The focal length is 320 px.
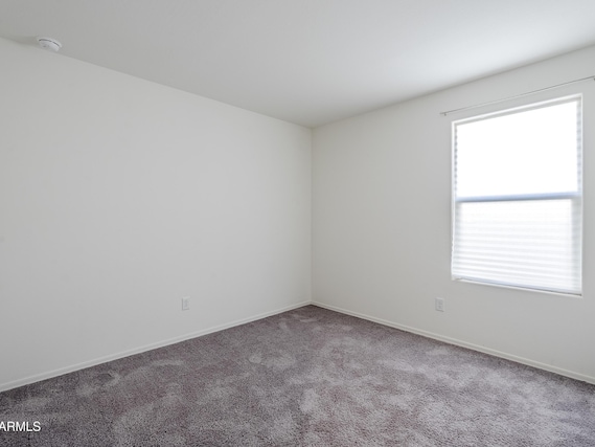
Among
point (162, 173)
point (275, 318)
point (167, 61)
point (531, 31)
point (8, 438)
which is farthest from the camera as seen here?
point (275, 318)

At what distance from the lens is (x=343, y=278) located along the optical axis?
414 cm

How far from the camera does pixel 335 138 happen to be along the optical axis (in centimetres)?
421

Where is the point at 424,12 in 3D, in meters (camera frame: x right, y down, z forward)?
(0.79, -1.32, 1.96)

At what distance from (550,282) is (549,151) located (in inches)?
42.2

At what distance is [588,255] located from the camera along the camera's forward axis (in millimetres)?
2373

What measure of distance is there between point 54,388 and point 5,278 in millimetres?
868

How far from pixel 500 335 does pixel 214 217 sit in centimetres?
300

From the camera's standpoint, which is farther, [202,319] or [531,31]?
[202,319]

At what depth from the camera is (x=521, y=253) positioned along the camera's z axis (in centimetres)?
273

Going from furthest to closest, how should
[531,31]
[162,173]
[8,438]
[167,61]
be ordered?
[162,173] → [167,61] → [531,31] → [8,438]

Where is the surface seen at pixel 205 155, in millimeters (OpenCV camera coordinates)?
(-988, -730, 3405)

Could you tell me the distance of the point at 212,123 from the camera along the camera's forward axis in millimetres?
3458

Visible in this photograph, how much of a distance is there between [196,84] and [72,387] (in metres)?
2.72

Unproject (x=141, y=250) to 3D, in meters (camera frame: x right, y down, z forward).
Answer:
(-1.45, 0.25, 2.95)

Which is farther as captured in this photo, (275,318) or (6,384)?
(275,318)

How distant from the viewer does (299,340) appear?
319cm

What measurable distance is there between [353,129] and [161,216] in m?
2.49

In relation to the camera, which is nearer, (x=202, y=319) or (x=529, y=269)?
(x=529, y=269)

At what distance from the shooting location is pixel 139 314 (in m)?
2.94

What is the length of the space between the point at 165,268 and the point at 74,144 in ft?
4.29

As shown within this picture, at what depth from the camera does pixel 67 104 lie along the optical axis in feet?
8.35

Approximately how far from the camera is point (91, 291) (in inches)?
105
